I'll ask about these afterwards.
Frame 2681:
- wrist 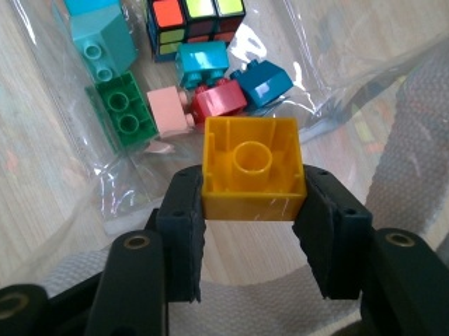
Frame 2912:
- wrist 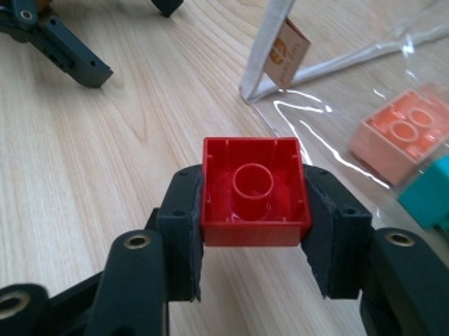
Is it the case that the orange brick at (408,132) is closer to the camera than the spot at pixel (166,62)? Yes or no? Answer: Yes
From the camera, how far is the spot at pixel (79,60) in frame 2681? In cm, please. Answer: About 21.7 centimetres
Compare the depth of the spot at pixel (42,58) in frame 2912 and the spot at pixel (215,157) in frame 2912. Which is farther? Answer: The spot at pixel (42,58) in frame 2912
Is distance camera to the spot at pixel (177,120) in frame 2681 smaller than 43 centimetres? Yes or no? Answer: Yes
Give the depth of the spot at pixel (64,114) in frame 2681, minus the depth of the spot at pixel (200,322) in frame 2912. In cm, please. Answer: 9.7 centimetres
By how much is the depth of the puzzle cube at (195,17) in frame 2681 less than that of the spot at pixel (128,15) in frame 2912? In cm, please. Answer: 6.5 centimetres
